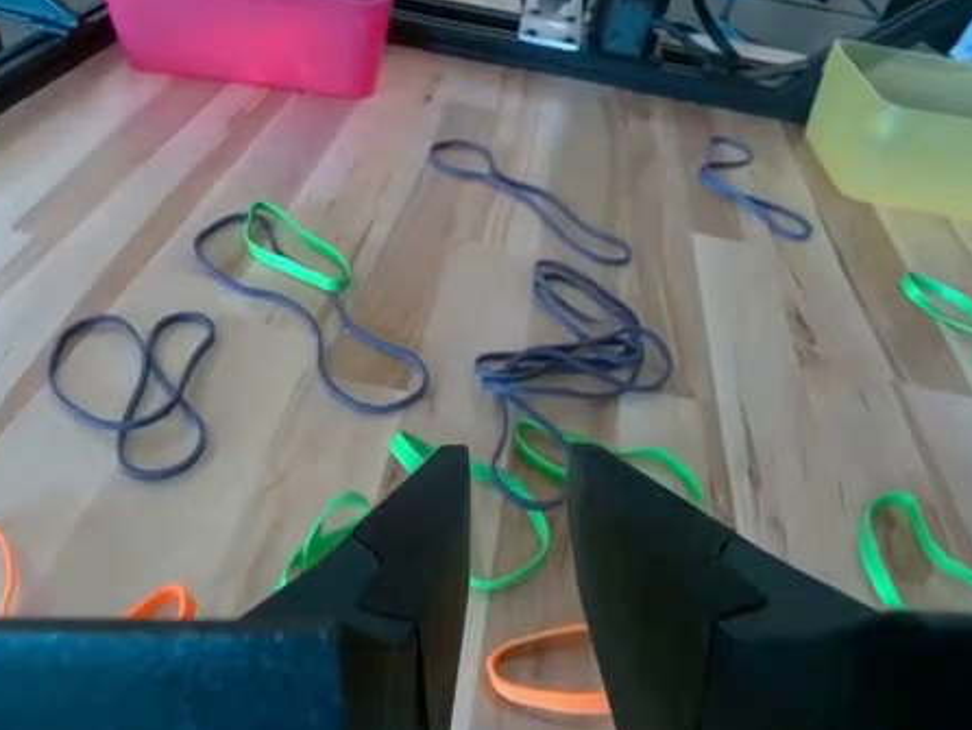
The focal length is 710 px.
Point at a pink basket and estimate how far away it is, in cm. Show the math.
Position in the image: (271, 22)
Opposite edges: (116, 27), (386, 27)
Size in the image = 386 - 116 = 270 px
Real size ≈ 17.1 cm
Depth = focal length · real size / size in the image = 710 · 17.1 / 270 = 45.0 cm
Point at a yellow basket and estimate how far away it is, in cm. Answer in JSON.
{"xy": [968, 142], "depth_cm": 43.2}
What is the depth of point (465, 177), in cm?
42.3
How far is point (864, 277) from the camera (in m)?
0.40
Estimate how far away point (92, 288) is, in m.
0.31
